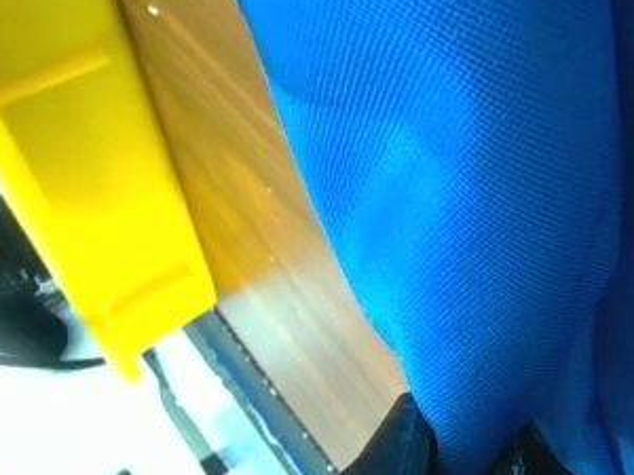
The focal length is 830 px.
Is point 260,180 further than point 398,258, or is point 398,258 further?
point 260,180

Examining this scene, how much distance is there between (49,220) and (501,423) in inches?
10.27

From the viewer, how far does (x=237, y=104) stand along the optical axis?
246 mm

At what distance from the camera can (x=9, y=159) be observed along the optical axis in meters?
0.306

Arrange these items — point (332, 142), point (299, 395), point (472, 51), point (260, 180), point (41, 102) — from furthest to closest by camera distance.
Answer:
point (299, 395)
point (41, 102)
point (260, 180)
point (332, 142)
point (472, 51)

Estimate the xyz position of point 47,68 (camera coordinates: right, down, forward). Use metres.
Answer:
(-0.087, -0.055, 0.299)

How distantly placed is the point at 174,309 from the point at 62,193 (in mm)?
103

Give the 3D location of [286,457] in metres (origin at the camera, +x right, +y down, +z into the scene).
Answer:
(-0.018, 0.131, 0.497)

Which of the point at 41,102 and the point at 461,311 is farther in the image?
the point at 41,102

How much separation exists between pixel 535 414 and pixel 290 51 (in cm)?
5.6

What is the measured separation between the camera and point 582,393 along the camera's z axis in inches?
4.60

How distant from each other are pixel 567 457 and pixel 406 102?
6.7 cm

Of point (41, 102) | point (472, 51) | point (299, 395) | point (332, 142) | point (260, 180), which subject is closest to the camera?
point (472, 51)

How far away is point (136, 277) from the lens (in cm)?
38.8

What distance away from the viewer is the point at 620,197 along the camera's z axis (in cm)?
9.4

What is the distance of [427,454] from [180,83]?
0.208m

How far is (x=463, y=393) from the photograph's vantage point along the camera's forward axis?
0.102m

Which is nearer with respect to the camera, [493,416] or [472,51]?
[472,51]

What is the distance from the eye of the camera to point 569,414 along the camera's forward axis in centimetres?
11.7

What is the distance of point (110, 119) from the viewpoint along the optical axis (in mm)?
330

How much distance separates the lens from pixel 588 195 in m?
0.088

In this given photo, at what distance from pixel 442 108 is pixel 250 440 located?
0.572 meters

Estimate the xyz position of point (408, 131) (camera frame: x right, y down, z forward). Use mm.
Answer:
(10, -11, 90)
